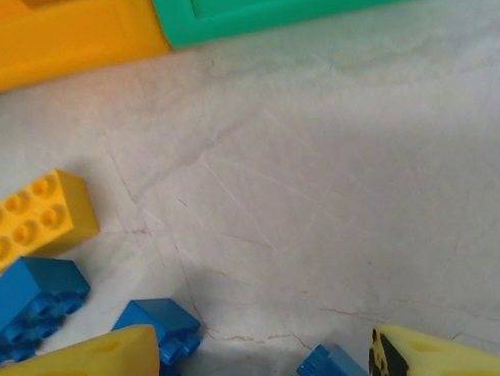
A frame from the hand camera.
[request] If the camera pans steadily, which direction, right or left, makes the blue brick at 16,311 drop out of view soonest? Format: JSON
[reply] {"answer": "right"}
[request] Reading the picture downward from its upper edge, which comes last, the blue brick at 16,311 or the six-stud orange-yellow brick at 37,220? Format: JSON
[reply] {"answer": "the blue brick"}
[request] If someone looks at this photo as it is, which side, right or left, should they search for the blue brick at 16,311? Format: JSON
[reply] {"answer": "left"}
